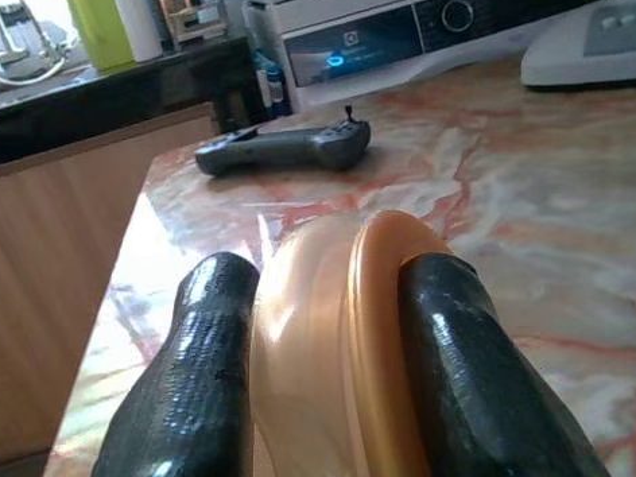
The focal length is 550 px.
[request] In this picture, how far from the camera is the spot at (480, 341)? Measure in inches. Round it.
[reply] Approximately 3 in.
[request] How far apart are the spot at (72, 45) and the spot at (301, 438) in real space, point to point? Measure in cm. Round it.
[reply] Approximately 149 cm.
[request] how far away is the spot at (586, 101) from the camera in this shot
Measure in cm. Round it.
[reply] Approximately 59 cm.
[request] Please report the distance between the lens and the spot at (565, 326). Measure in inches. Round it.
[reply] Approximately 12 in.
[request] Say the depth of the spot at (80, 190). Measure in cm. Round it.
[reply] Approximately 104 cm.
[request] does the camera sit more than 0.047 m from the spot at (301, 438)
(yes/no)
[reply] Yes.
